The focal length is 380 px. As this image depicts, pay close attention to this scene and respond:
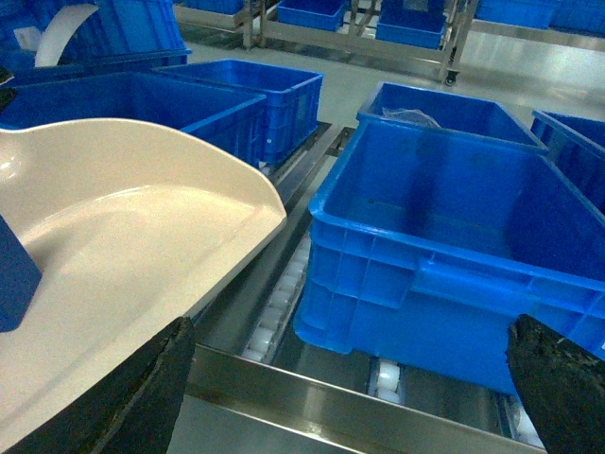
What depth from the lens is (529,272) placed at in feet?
0.996

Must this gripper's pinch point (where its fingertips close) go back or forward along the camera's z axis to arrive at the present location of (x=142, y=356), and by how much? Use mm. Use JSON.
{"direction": "back", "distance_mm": 22}

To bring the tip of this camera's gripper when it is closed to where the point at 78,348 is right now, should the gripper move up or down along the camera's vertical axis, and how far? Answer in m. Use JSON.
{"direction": "down", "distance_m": 0.042}

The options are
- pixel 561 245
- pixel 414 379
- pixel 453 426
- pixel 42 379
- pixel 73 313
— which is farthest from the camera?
pixel 561 245

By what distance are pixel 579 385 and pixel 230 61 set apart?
1.172 m

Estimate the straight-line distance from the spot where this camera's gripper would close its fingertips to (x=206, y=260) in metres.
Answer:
0.165

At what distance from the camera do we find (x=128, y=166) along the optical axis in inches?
11.64

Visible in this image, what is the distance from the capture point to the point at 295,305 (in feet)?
1.626

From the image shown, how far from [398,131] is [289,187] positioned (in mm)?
231

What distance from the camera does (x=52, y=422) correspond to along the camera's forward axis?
63 mm

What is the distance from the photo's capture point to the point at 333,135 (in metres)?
1.050

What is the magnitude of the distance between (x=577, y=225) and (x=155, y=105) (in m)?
0.806

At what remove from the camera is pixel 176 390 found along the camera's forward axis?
0.086m

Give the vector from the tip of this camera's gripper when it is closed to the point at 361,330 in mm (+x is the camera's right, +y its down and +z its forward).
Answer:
(44, 80, 295)

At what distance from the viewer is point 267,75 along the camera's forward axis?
1.085 m

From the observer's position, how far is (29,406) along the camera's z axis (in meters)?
0.181

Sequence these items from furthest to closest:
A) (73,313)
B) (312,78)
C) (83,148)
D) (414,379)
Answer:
(312,78)
(414,379)
(83,148)
(73,313)

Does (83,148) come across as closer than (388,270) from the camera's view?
Yes

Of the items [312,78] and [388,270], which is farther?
[312,78]

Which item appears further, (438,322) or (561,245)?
(561,245)

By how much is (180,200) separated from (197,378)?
0.213m

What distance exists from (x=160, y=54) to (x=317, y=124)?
0.470 meters

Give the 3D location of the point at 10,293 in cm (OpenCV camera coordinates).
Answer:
(-17.2, 3.5, 21.2)

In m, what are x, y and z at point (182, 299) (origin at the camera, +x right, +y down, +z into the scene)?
(-0.077, 0.039, 0.223)

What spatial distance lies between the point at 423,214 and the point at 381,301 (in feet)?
1.394

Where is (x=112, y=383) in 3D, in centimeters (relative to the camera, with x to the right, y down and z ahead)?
(-3.8, 2.9, 7.1)

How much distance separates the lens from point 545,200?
1.866ft
